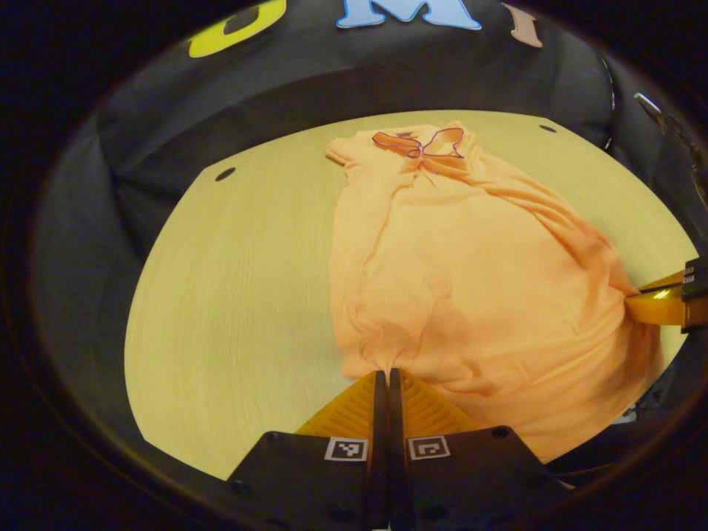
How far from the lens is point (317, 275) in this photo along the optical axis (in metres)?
0.223

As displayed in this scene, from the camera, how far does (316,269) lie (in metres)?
0.228

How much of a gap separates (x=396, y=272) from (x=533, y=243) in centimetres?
14.5

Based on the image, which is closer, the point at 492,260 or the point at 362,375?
the point at 362,375

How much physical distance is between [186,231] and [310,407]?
1.299ft

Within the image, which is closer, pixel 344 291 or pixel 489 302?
pixel 489 302

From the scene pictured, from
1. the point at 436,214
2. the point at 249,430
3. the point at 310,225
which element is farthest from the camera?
the point at 310,225

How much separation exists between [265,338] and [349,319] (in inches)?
3.29

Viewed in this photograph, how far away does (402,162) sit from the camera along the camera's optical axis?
0.297 meters

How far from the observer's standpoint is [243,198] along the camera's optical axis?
35.9 centimetres

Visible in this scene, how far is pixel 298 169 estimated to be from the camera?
1.230ft

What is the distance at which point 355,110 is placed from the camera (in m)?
0.508

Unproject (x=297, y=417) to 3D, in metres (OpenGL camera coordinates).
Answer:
(-0.049, -0.132, -0.144)

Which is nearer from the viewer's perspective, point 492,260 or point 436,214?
point 492,260

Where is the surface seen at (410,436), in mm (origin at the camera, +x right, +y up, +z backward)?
(19, -77, -68)

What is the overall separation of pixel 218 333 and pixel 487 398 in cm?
24.9

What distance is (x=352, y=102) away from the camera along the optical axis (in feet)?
1.591

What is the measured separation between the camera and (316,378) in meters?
0.162

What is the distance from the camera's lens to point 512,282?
0.166 metres

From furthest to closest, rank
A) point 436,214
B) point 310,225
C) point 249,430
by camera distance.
1. point 310,225
2. point 436,214
3. point 249,430

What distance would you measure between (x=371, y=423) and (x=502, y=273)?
16.9 cm

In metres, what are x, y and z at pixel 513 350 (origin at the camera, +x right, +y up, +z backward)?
(0.113, -0.071, -0.131)

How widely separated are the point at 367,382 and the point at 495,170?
31.2 centimetres
